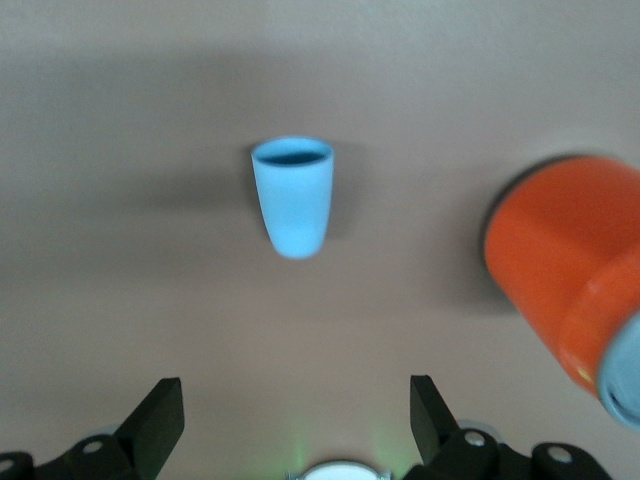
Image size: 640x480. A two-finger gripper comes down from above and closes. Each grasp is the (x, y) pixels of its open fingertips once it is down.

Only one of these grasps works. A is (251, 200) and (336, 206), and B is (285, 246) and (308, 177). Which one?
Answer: A

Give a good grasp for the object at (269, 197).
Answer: [[250, 207], [340, 204]]

